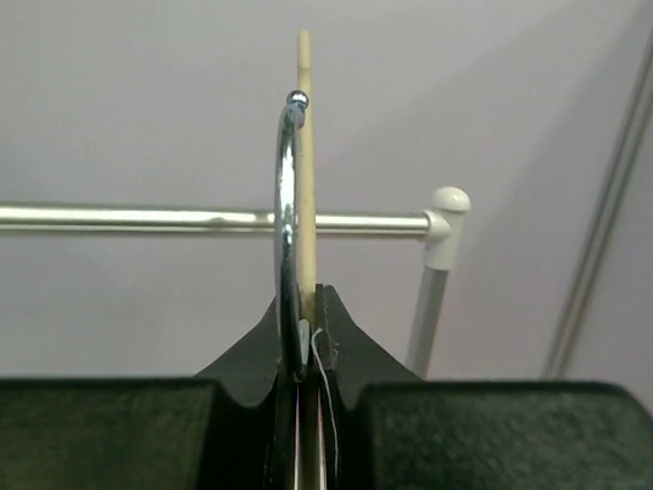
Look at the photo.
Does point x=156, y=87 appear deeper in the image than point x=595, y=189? no
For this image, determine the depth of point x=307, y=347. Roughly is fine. approx. 95 millimetres
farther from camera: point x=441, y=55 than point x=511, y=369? no
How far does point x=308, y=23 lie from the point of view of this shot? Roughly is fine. approx. 598 millimetres
